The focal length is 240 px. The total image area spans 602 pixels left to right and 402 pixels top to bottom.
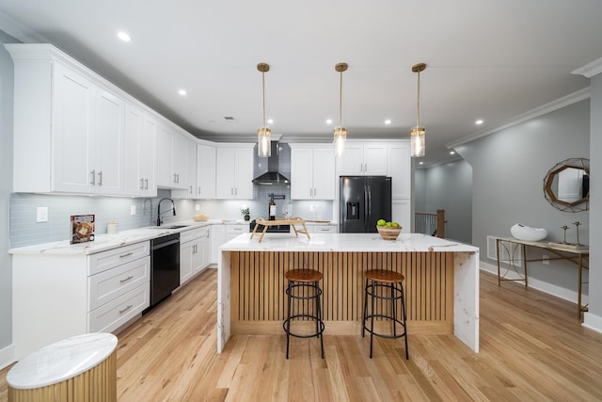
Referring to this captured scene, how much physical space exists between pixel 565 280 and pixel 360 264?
3.24m

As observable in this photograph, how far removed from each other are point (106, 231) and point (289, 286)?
2.36m

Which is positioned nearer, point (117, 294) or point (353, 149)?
point (117, 294)

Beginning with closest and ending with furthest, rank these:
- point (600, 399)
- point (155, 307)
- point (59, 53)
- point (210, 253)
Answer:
point (600, 399)
point (59, 53)
point (155, 307)
point (210, 253)

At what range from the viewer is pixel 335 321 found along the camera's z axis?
7.94ft

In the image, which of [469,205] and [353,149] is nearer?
[353,149]

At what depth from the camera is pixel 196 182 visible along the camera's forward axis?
190 inches

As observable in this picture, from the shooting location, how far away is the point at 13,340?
6.38 feet

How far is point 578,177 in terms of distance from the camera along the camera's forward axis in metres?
3.26

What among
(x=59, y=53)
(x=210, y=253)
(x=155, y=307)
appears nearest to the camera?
(x=59, y=53)

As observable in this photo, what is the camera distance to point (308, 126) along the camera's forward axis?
4562 mm

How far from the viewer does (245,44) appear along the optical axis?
221 centimetres

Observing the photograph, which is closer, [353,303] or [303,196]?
[353,303]

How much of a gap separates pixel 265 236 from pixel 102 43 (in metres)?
2.33

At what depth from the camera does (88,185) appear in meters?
2.28

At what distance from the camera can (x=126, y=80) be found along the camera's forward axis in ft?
9.55

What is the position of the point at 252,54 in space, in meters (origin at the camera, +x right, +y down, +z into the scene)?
(-0.47, -1.41, 2.35)

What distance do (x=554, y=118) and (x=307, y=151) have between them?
3.83 metres

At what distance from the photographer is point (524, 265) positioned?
3867 mm

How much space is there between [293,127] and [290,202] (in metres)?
1.56

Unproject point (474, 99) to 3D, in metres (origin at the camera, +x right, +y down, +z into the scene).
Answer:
(2.38, -1.39, 3.35)

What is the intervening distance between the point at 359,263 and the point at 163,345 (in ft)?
6.49

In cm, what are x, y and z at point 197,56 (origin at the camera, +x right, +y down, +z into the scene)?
(-102, -142, 240)
